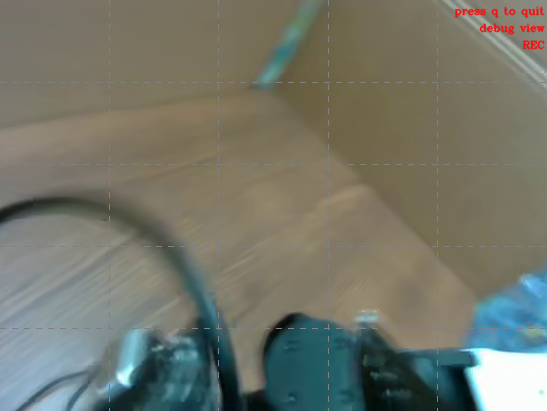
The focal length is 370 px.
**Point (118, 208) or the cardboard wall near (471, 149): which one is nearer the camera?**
Point (118, 208)

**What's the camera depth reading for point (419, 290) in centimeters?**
Approx. 81.6 cm

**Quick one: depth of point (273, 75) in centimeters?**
Approx. 105.5 cm

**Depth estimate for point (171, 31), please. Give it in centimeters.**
Approx. 67.7 cm

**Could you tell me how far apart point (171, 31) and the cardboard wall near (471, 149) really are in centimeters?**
Approx. 67.9 cm

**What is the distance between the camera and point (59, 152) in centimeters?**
Approx. 59.5 cm

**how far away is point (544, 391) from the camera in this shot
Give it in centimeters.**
Approx. 22.7 cm

